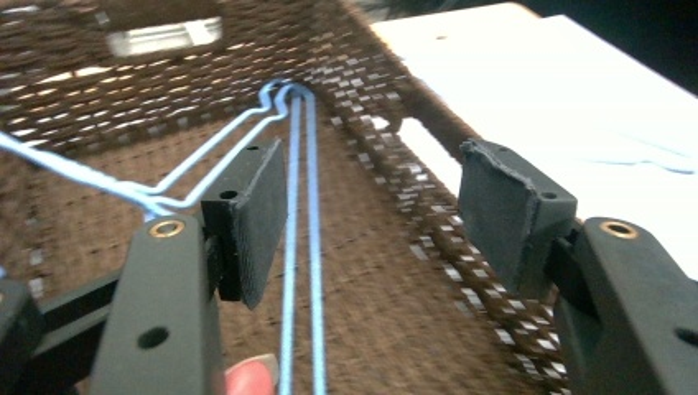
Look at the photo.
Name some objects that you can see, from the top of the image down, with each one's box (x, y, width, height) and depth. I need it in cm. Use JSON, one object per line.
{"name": "brown woven basket", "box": [0, 0, 566, 393], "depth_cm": 25.2}
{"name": "light blue cord", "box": [125, 79, 158, 115], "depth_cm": 30.5}
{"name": "light blue cord", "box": [153, 84, 140, 125], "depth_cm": 30.3}
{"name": "light blue cord", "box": [306, 92, 20, 303], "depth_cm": 30.9}
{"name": "light blue cord", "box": [278, 97, 23, 298], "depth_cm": 21.8}

